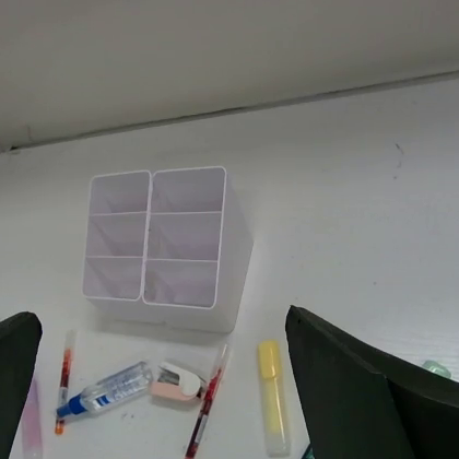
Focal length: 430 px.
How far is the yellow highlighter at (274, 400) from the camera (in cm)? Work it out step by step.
Actual span ≈ 11.9 cm
Opposite edges: (269, 340), (279, 456)
Span in pixels = √((279 - 269)² + (456 - 340)²) = 116 px
Distance = focal length · actual span / span in pixels = 430 · 11.9 / 116 = 44.1 cm
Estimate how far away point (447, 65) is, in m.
0.60
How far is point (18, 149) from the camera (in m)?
1.02
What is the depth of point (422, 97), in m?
0.59
